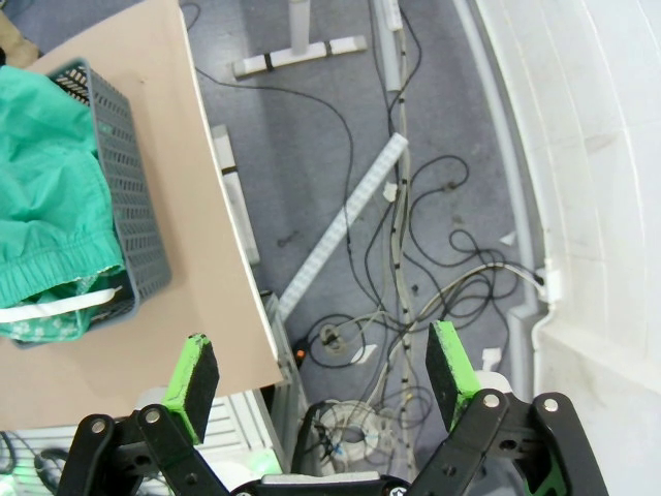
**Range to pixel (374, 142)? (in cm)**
134.2 cm

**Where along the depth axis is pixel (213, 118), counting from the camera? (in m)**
1.301 m

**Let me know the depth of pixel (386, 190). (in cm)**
135.8 cm

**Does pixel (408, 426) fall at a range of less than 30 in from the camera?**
no

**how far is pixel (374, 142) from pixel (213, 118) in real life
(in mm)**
610 mm

